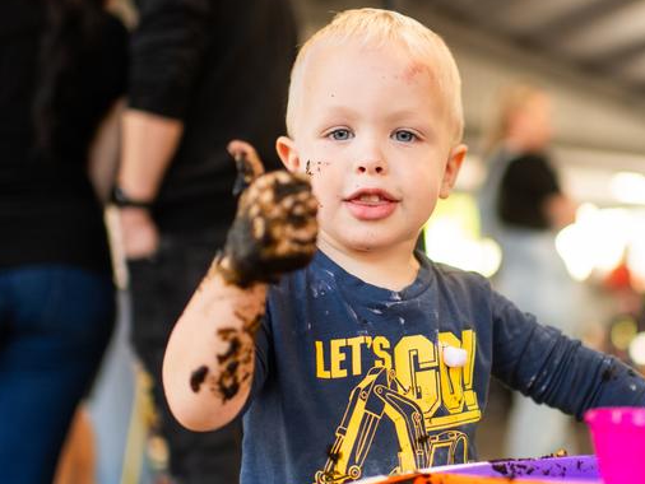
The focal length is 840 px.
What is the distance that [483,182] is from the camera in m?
2.82

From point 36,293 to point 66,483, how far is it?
121 cm

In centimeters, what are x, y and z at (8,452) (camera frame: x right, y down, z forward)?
(-41, 27, 108)

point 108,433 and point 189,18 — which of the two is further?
point 108,433

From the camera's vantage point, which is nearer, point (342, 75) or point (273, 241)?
point (273, 241)

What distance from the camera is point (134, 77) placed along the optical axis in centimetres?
115

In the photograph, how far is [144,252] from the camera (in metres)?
1.20

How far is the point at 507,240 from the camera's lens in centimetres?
264

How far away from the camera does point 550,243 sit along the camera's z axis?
2.57 meters

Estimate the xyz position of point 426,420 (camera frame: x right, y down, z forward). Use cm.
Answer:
(9, 15, 69)

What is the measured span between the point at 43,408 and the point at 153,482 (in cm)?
166

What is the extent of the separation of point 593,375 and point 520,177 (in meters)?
1.88

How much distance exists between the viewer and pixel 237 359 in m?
0.57

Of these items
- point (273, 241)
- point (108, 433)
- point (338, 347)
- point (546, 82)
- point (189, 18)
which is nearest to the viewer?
point (273, 241)

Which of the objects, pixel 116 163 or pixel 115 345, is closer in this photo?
pixel 116 163

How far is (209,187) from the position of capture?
1.18 metres

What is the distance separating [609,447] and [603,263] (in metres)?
7.69

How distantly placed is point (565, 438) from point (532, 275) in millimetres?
1018

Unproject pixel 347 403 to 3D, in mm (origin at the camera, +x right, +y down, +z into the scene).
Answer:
(20, 130, 673)

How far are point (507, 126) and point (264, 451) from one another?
231 centimetres

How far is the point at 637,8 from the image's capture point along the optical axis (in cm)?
639

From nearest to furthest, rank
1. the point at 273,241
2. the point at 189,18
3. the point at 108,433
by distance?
the point at 273,241, the point at 189,18, the point at 108,433

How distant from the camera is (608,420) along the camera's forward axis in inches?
21.8
